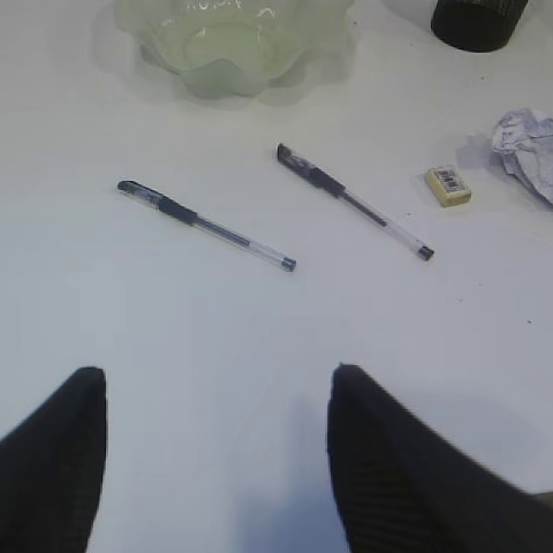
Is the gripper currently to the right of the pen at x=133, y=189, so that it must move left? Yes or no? Yes
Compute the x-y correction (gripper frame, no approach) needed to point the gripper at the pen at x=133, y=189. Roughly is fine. You'd move 6 centimeters to the left and 4 centimeters down.
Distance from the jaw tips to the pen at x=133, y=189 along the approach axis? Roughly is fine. 33 centimeters along the approach axis.
